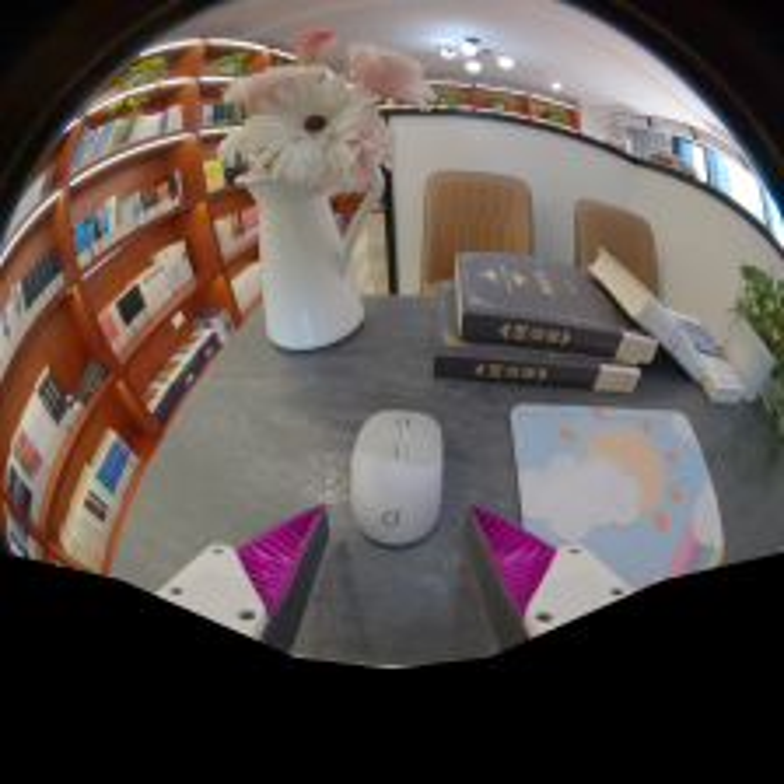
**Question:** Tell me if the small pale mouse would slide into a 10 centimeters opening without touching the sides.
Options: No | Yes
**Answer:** Yes

